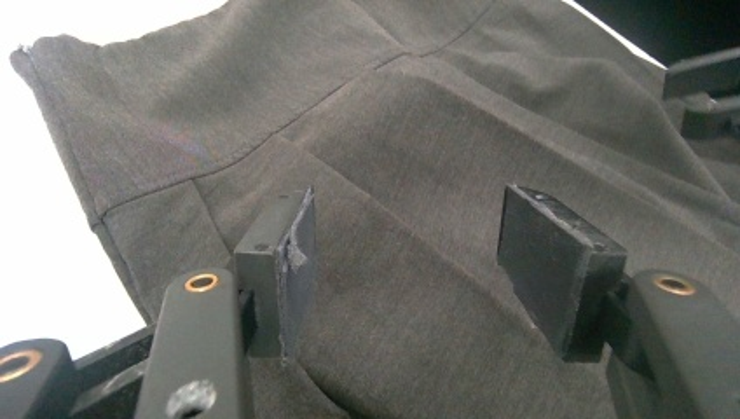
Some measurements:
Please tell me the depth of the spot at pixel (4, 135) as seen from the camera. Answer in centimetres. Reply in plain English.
Around 18.6 cm.
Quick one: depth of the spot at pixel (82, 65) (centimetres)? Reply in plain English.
It's about 22.5 cm away.
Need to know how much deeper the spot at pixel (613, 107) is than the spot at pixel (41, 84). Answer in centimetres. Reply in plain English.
Roughly 6.4 cm farther from the camera.
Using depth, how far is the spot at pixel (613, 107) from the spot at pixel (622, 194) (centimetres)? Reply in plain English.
They're about 7.8 cm apart.
